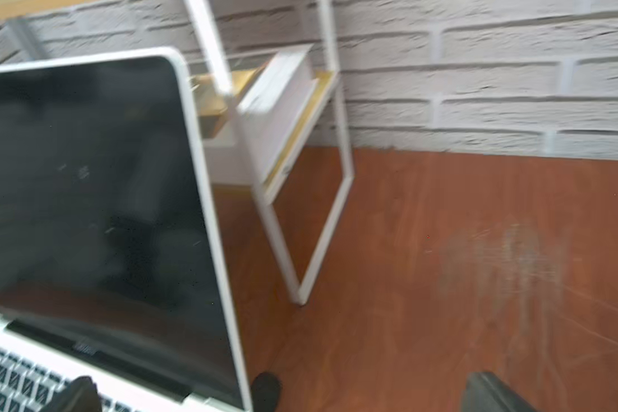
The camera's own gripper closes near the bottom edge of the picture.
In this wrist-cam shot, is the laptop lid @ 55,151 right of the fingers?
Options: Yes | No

No

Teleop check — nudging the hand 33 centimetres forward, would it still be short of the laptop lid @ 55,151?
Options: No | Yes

No

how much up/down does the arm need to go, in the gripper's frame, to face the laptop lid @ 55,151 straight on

0.4 centimetres up

